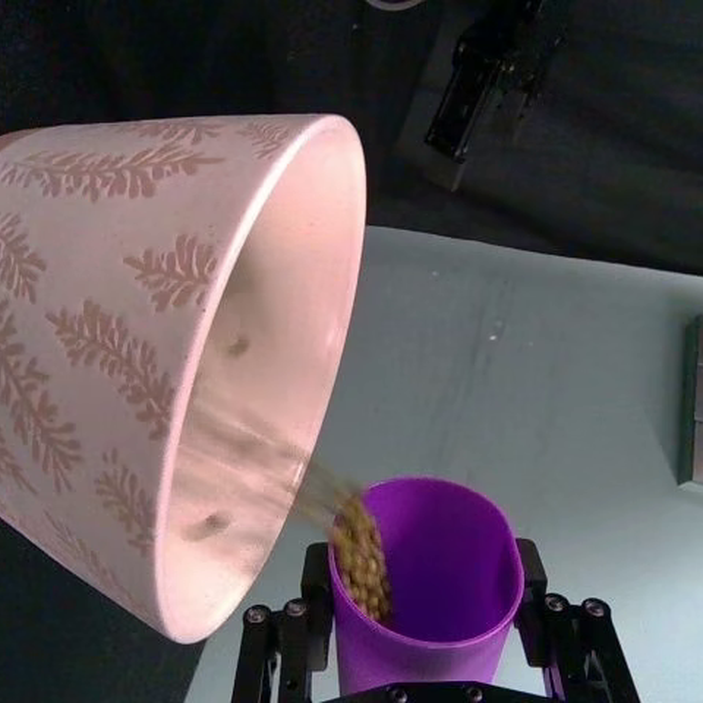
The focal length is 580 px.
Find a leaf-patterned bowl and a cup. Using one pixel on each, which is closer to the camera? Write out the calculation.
Leaf-patterned bowl: pixel (104, 353), depth ≈ 9.4 cm
Cup: pixel (428, 563), depth ≈ 16.7 cm
Comparison: 9.4 < 16.7
Answer: leaf-patterned bowl
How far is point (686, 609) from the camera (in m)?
0.726
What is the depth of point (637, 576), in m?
0.743
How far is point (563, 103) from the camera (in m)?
0.804
